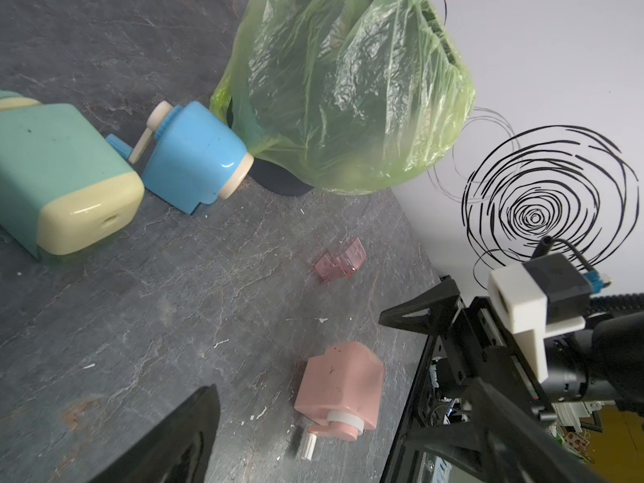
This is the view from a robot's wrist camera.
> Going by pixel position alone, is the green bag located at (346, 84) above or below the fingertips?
above
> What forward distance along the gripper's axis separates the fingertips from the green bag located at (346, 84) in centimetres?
16.7 cm
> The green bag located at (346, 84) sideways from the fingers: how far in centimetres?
right: 0.3 cm
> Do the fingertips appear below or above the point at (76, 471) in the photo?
above
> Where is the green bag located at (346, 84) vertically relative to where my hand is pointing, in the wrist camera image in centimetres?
up: 9.6 cm
